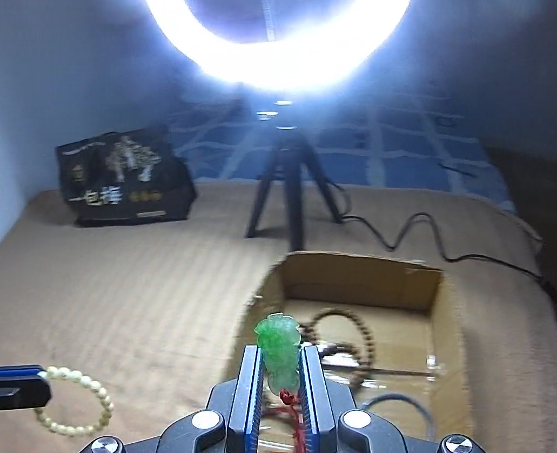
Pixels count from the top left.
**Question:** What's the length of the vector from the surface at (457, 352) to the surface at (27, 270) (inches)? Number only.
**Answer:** 25

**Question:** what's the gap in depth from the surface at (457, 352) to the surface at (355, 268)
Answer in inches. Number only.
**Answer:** 4

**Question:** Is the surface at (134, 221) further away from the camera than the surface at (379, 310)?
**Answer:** yep

